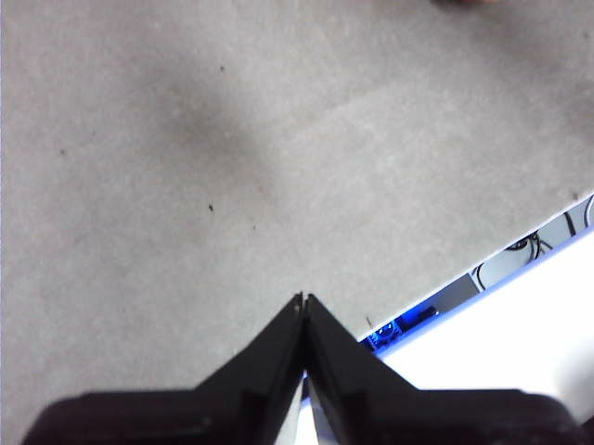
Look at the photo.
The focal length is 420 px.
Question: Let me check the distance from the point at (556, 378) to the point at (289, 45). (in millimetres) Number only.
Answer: 371

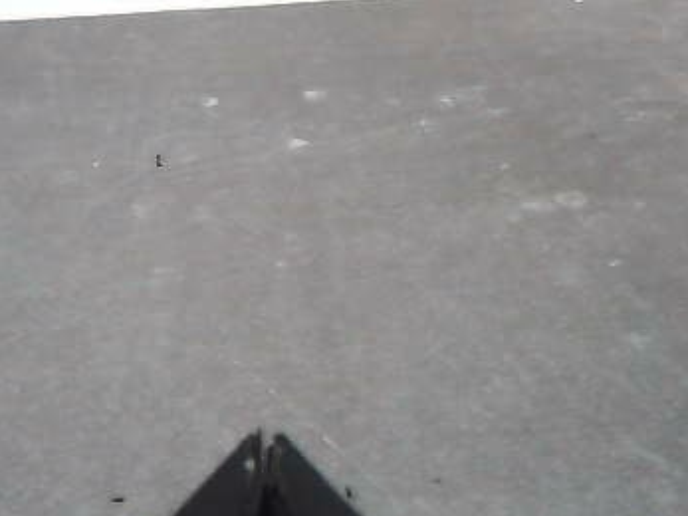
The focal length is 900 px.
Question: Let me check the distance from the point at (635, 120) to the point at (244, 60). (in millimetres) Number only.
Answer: 248

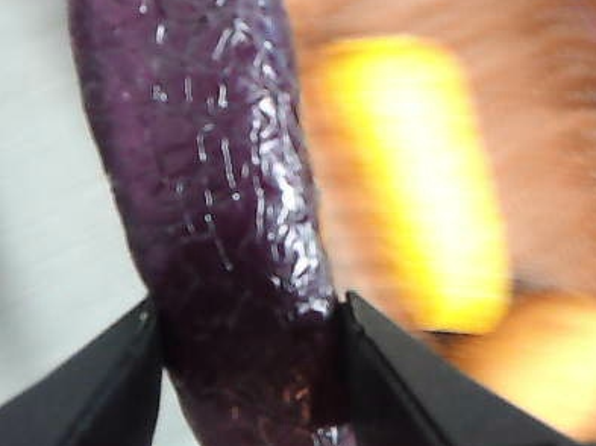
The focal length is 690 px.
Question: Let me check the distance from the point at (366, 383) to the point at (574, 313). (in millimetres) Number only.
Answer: 261

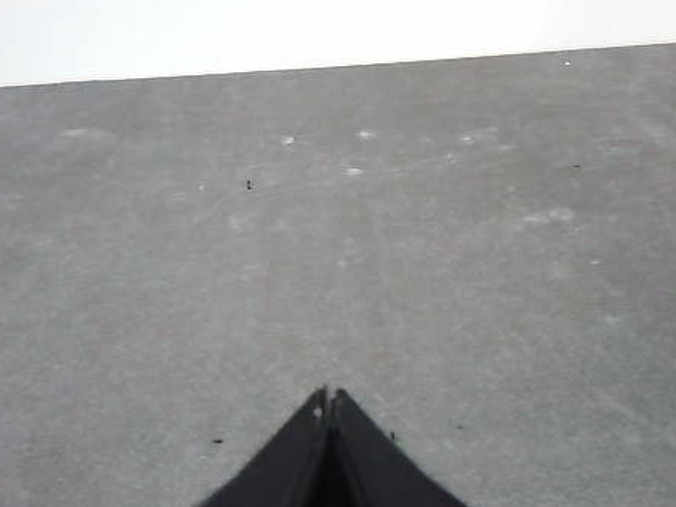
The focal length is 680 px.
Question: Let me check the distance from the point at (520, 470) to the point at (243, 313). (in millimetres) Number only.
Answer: 155

